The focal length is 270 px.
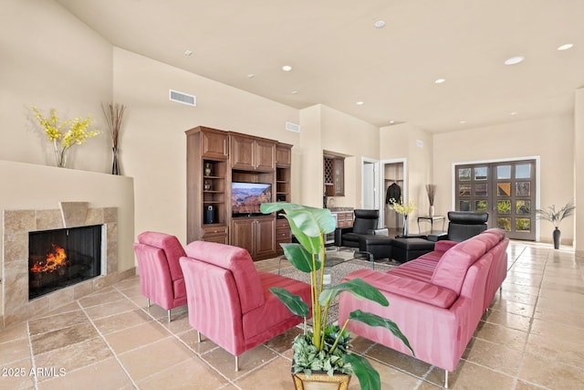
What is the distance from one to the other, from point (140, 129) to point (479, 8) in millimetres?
4972

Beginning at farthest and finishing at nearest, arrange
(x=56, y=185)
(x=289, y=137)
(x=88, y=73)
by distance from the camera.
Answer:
(x=289, y=137), (x=88, y=73), (x=56, y=185)

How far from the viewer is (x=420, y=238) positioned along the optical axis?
17.2ft

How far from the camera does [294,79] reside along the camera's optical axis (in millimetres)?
5273

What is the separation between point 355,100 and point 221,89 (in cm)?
307

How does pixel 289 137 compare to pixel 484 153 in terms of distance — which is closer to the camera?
pixel 289 137

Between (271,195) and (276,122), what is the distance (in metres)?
1.88

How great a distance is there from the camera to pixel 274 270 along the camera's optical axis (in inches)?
181

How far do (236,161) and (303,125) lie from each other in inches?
101

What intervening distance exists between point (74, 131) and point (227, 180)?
89.1 inches

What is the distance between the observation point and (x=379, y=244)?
17.2ft

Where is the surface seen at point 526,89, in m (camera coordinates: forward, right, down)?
(5.63, 4.86, -2.17)

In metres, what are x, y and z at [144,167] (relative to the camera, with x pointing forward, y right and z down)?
(4.47, -2.42, -0.45)

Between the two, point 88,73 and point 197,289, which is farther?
point 88,73

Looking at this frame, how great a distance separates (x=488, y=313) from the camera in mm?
2916

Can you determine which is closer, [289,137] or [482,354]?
[482,354]

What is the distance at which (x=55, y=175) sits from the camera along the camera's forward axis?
3109 mm

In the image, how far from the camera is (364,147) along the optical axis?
8.12 m

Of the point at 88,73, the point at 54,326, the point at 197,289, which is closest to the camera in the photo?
the point at 197,289

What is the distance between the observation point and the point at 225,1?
3.17 metres

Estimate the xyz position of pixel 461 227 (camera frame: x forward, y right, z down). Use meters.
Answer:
(5.55, 3.45, 0.67)

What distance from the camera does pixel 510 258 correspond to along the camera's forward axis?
5.49m

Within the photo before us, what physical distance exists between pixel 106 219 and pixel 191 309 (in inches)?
93.4
